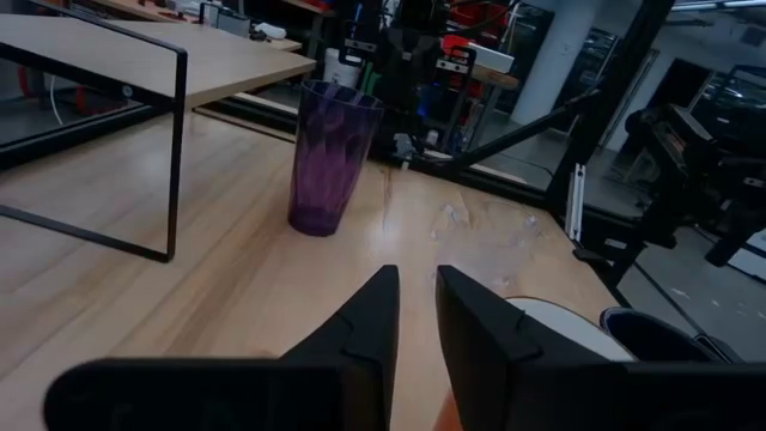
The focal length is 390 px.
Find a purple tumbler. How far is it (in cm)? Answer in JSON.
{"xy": [341, 113], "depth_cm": 37.2}
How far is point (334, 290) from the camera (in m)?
0.371
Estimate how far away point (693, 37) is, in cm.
434.2
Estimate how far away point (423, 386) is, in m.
0.304
